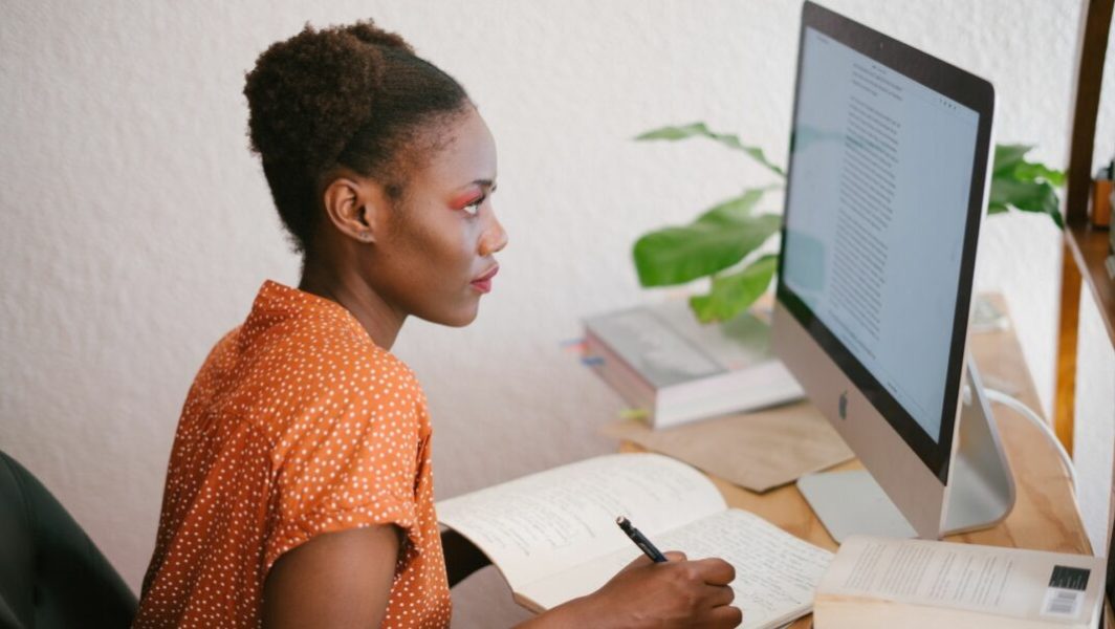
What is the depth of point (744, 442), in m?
1.374
